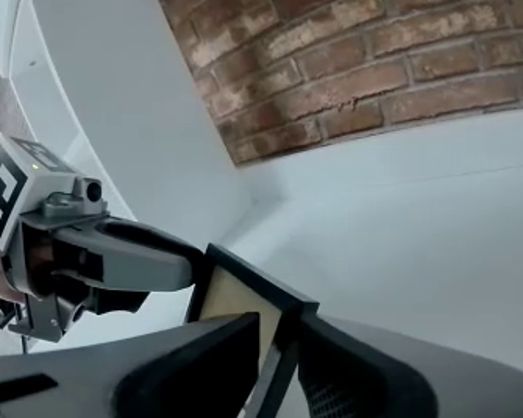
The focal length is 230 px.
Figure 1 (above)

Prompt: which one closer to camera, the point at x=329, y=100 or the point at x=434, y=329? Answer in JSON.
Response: {"estimate": "point at x=434, y=329"}

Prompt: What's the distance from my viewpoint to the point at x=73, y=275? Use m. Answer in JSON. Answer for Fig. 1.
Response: {"estimate_m": 0.147}

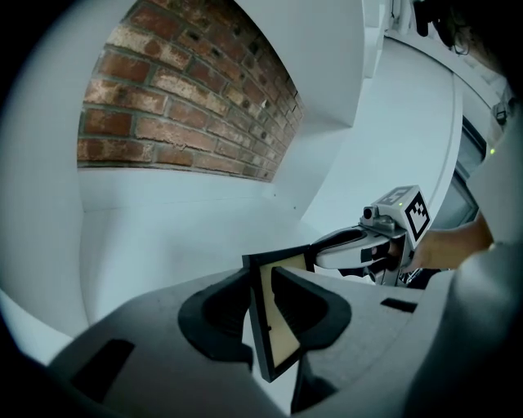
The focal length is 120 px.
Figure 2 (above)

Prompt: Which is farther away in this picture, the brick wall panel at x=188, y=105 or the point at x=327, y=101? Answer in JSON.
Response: {"estimate": "point at x=327, y=101"}

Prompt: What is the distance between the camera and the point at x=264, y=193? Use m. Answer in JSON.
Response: {"estimate_m": 0.646}

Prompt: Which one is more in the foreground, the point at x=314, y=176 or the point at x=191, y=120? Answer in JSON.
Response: {"estimate": "point at x=191, y=120"}

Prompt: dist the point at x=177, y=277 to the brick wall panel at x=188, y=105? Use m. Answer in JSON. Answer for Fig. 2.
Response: {"estimate_m": 0.383}

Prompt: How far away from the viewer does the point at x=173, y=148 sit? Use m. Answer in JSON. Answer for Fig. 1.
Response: {"estimate_m": 0.364}

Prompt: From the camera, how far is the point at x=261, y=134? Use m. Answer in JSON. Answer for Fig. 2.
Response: {"estimate_m": 0.514}

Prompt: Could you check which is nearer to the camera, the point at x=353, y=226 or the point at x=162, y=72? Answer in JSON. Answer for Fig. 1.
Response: {"estimate": "point at x=353, y=226"}

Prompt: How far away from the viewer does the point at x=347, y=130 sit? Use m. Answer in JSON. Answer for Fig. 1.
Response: {"estimate_m": 0.419}

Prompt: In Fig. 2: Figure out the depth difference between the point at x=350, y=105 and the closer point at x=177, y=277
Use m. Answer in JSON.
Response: {"estimate_m": 0.168}

